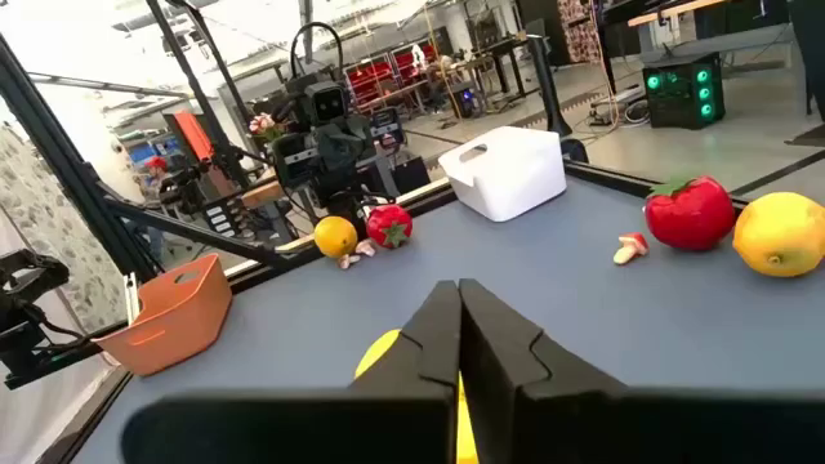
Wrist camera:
How far apart are the jaw tips and the lemon near (780, 223) (cm)?
31.9 cm

